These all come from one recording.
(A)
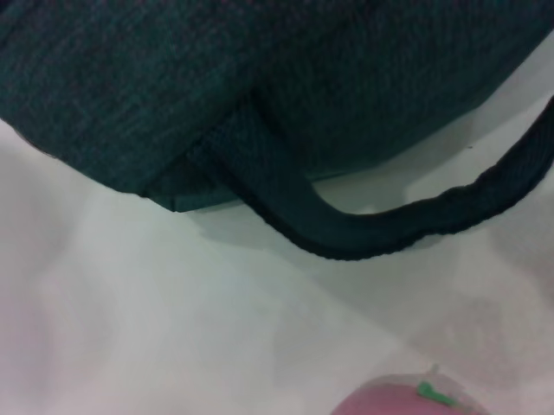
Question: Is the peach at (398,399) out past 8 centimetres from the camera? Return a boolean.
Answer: true

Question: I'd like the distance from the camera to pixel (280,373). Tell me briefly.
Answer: Looks like 23.5 centimetres.

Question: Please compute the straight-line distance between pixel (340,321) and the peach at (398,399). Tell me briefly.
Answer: Best guess: 4.0 centimetres.

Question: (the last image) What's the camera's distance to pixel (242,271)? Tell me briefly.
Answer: Somewhere near 25.1 centimetres.

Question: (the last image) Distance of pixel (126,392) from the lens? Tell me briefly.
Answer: Around 25.2 centimetres.

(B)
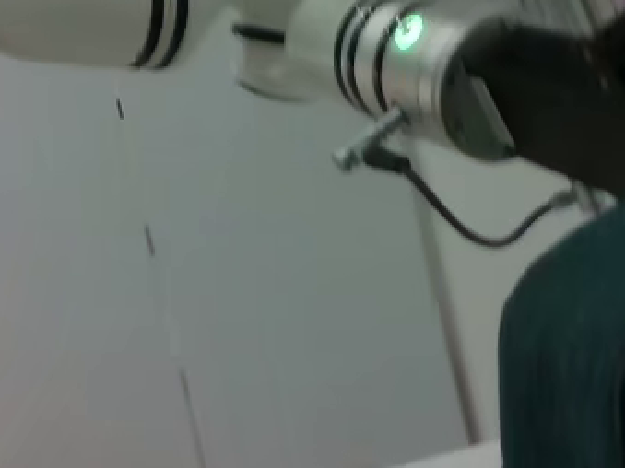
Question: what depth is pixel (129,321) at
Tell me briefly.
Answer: It's 136.1 centimetres away.

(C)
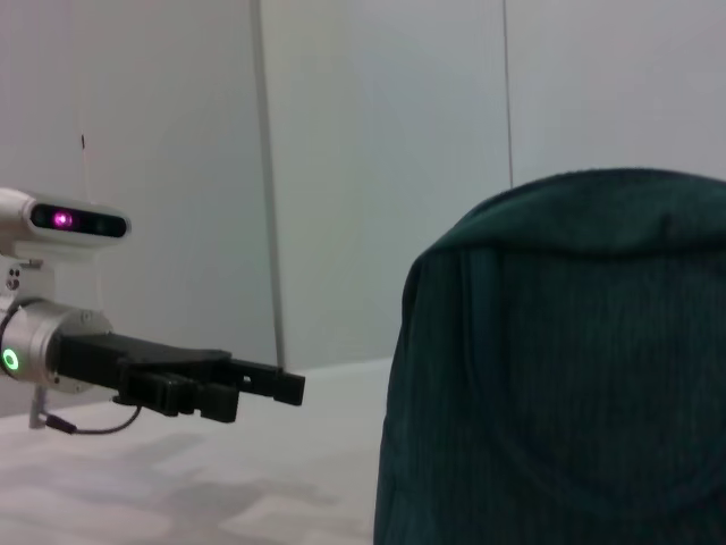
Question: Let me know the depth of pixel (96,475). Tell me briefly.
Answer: The camera is 53.9 centimetres from pixel (96,475).

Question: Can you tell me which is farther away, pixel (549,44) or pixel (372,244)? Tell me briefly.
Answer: Looks like pixel (372,244).

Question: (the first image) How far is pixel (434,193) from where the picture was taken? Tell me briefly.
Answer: The depth is 23.2 centimetres.

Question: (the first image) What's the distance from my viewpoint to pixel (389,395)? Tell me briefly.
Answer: About 21.2 centimetres from the camera.

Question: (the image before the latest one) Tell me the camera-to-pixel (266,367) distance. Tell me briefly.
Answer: The depth is 137.7 centimetres.

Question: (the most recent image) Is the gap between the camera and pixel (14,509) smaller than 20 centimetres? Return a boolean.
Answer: false

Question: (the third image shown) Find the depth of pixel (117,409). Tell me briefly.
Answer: Roughly 71.3 centimetres.

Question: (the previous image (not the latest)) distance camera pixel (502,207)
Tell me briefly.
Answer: 117.2 centimetres from the camera.

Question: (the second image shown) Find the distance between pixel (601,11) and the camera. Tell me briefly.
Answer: Its depth is about 37.7 centimetres.

